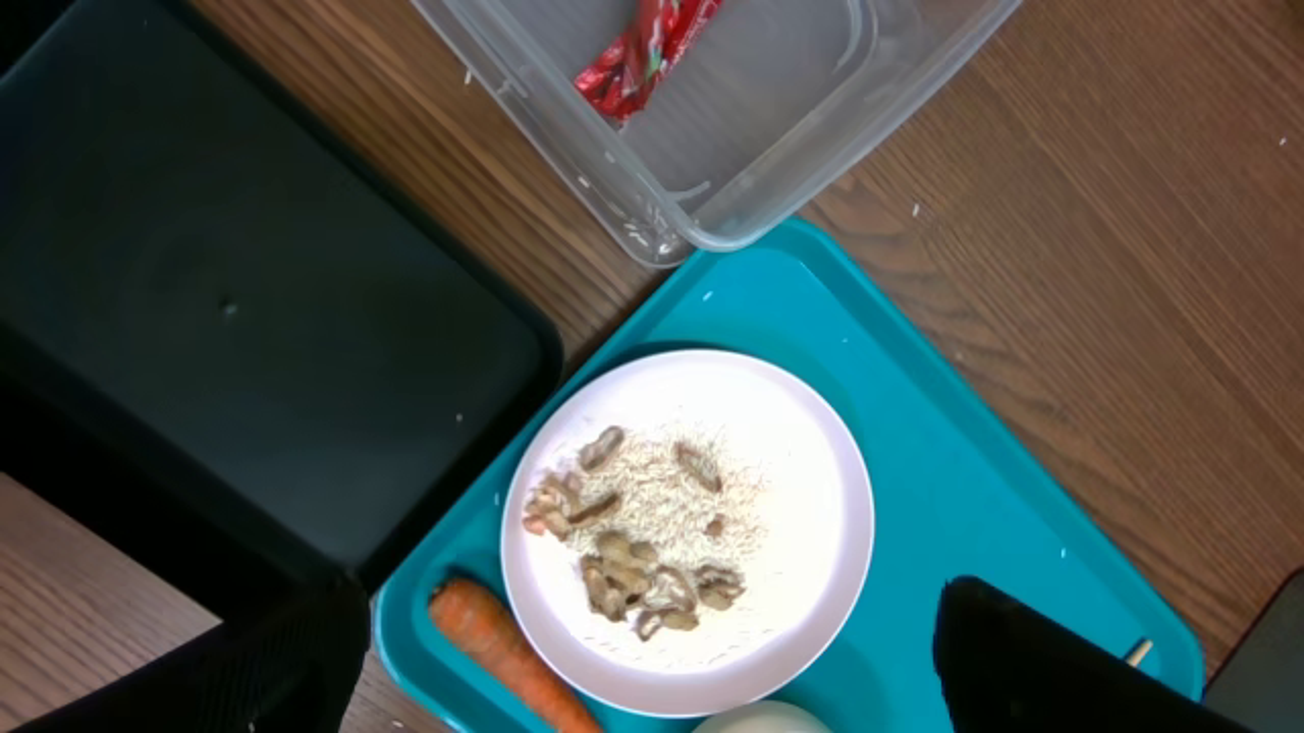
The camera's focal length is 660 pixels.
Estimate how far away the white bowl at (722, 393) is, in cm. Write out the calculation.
Real span ≈ 18.6 cm
Opposite edges: (502, 533), (873, 533)
Span in the image = 873 - 502 = 371 px
Depth = focal length * real span / span in the image = 660 * 18.6 / 371 = 33.1 cm
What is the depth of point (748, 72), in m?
0.326
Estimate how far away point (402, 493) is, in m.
0.319
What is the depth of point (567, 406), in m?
0.312
